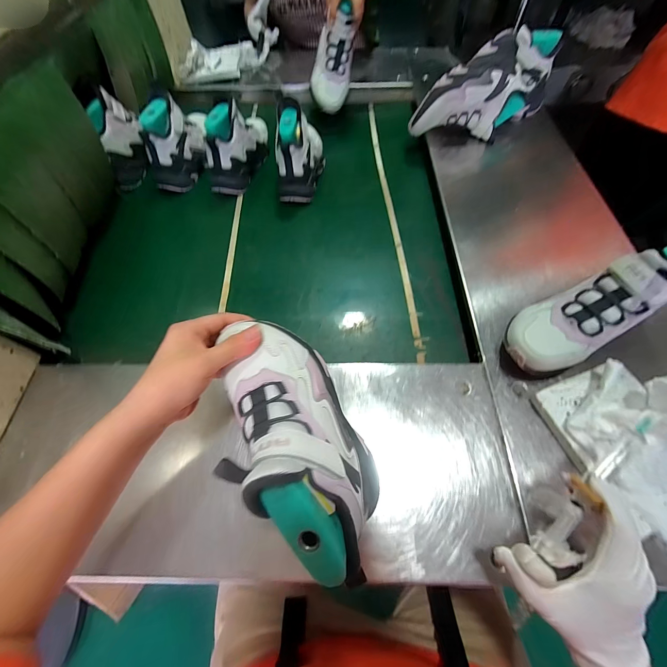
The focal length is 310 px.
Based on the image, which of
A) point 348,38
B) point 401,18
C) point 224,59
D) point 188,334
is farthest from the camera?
point 401,18

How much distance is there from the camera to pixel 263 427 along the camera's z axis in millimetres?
247

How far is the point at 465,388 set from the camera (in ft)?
1.302

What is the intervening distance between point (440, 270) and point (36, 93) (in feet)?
2.108

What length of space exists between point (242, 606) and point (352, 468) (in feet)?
1.288

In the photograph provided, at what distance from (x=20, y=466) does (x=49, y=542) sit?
0.655 ft

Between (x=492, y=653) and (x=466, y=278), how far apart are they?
51.5 centimetres

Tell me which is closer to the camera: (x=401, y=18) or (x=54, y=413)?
(x=54, y=413)

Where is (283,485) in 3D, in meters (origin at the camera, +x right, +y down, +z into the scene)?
(-0.034, 0.104, 0.210)

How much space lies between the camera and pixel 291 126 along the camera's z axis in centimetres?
54.3

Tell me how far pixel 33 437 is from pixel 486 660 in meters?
0.638

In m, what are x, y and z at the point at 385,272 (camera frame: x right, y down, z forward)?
(0.091, -0.107, 0.538)

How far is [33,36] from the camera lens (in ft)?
1.372

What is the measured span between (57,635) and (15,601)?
38.79 inches

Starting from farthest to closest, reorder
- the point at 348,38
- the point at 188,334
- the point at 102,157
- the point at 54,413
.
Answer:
the point at 348,38
the point at 102,157
the point at 54,413
the point at 188,334

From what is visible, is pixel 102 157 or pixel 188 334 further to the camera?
pixel 102 157

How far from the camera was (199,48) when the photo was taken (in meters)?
0.783

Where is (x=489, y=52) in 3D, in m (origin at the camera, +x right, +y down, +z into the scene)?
(0.290, -0.522, 0.568)

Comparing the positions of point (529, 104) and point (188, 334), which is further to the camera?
point (529, 104)

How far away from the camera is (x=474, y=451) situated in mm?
359

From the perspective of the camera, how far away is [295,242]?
0.567 m

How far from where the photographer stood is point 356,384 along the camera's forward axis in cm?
40.0

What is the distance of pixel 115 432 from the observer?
24.5 centimetres
